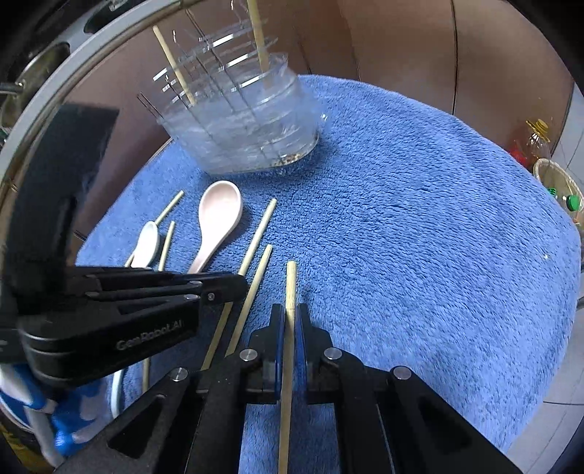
How far is the holder at [248, 120] from me, looking through this camera? About 0.150m from the camera.
What distance is the spot at pixel [198, 135] from the camera at? Somewhere near 0.169m.
What is the distance between the holder at [248, 120] and the spot at pixel [289, 153], measured point to point? Best guess: 0.048m.
Estimate how far from the lens the spot at pixel [398, 284] is. Its depth is about 0.129m.
